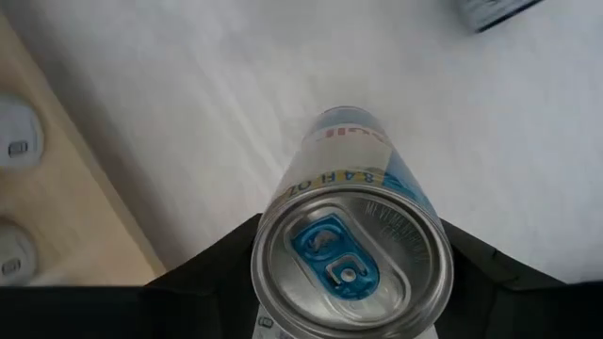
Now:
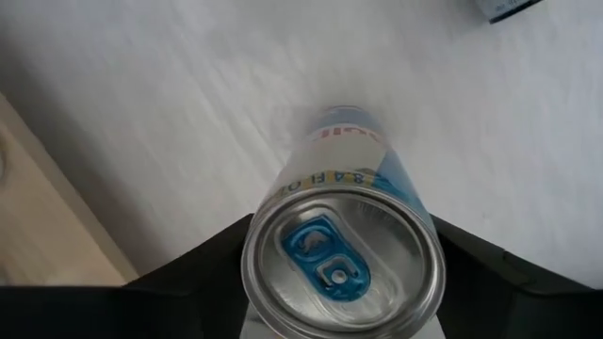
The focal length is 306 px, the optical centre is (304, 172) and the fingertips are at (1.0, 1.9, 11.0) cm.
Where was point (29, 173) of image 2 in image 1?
[66, 155]
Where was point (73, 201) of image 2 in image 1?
[102, 183]
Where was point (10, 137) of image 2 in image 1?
[53, 122]
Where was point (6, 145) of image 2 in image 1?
[48, 129]
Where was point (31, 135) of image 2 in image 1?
[70, 121]
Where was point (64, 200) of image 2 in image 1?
[95, 180]
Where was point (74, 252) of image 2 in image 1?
[101, 232]
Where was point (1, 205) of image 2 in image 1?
[37, 180]
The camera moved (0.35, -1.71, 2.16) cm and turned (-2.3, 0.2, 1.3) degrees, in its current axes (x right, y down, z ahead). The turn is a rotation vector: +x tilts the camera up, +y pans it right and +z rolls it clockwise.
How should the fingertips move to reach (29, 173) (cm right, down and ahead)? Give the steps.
Match in image 1: (66, 155)
Lens distortion: small
With the camera's turn undone = (66, 155) rotated by (2.3, -0.2, -1.3) degrees = (63, 148)
Parallax in x = 63 - 29 = 34 px
Pixels from centre = 63 - 304 = -241 px
Depth = (focal length · move right - pixels from centre · move ahead) / parallax = (306 · 0.35 - (-241) · 2.16) / 34 = (107.1 - (-520.56)) / 34 = 627.66 / 34 = 18.5 cm
Right of the camera ≈ -16.9 cm
Down from the camera ≈ 0.1 cm
Offset = (right, down, depth) - fingertips = (-16.9, 0.1, 18.5) - (1.0, 1.9, 11.0) = (-17.9, -1.8, 7.5) cm
Between the fingers? no
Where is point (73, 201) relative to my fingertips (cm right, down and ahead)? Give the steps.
Match in image 1: (102, 183)
Lens distortion: small
With the camera's turn undone = (102, 183) rotated by (2.3, -0.2, -1.3) degrees = (101, 175)
Parallax in x = 101 - 73 = 28 px
Pixels from centre = 101 - 304 = -203 px
Depth = (focal length · move right - pixels from centre · move ahead) / parallax = (306 · 0.35 - (-203) · 2.16) / 28 = (107.1 - (-438.48)) / 28 = 545.58 / 28 = 19.5 cm
Right of the camera ≈ -15.0 cm
Down from the camera ≈ 1.9 cm
Offset = (right, down, depth) - fingertips = (-15.0, 1.9, 19.5) - (1.0, 1.9, 11.0) = (-16.0, 0.0, 8.5) cm
Between the fingers? no
